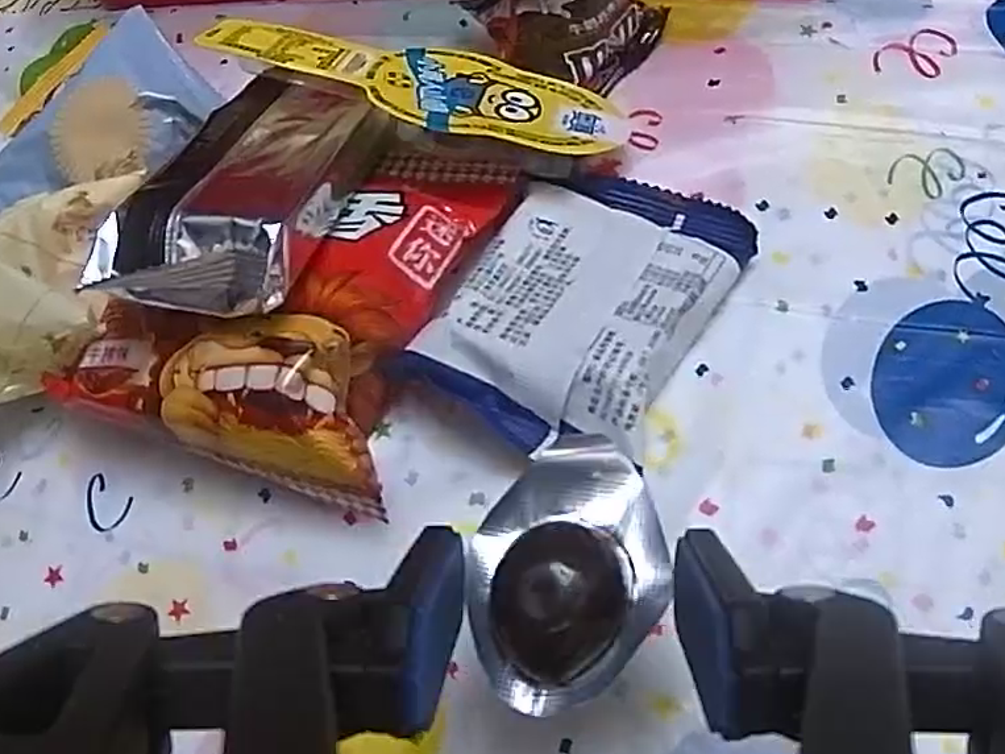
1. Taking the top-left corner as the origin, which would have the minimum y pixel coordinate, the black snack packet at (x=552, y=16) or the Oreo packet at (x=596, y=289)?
the black snack packet
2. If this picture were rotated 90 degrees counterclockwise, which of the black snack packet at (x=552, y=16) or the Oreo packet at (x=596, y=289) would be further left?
the black snack packet
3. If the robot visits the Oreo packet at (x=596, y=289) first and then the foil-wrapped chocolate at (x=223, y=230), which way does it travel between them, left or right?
left
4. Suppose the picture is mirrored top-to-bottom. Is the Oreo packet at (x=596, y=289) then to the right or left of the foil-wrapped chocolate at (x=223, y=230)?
right
